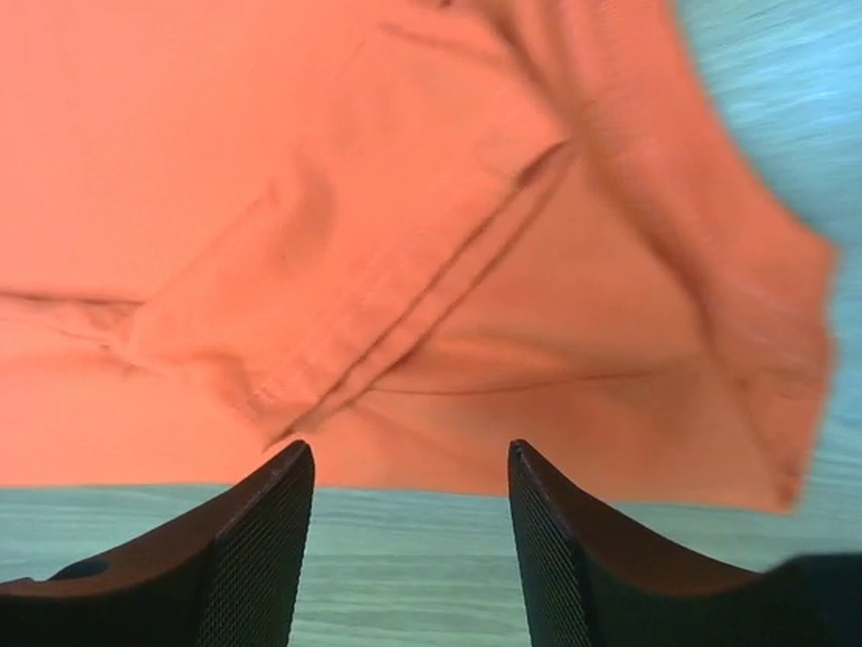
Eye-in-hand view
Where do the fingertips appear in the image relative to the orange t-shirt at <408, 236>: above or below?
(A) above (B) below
(B) below
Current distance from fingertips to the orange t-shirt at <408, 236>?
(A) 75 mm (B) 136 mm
(A) 75 mm
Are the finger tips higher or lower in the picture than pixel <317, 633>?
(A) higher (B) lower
(A) higher
